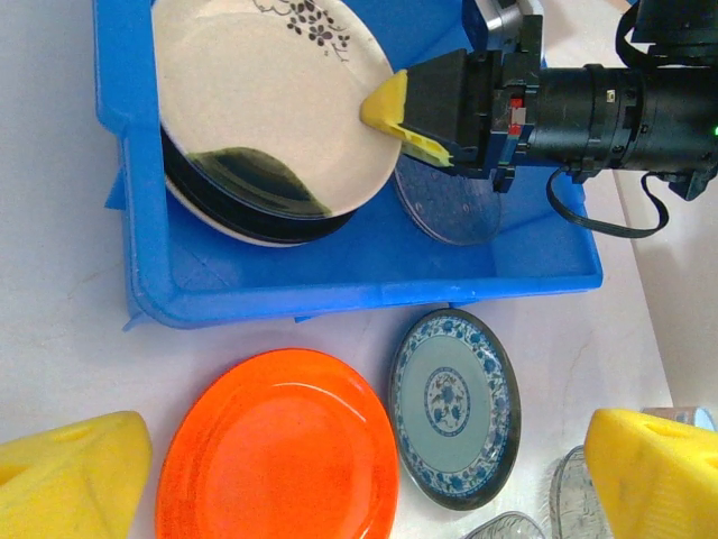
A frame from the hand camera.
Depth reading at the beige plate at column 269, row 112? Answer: Approx. 0.254 m
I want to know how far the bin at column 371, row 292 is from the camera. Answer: Approx. 0.209 m
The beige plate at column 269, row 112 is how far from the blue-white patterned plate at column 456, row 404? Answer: Approx. 0.261 m
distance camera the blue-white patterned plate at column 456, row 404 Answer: Approx. 0.359 m
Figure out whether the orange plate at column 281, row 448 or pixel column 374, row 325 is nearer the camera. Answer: The orange plate at column 281, row 448
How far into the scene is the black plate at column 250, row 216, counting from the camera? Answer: Approx. 0.241 m
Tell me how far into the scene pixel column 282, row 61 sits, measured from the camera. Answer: Approx. 0.263 m
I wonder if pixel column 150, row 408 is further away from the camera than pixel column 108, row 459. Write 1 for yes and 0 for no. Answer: 1
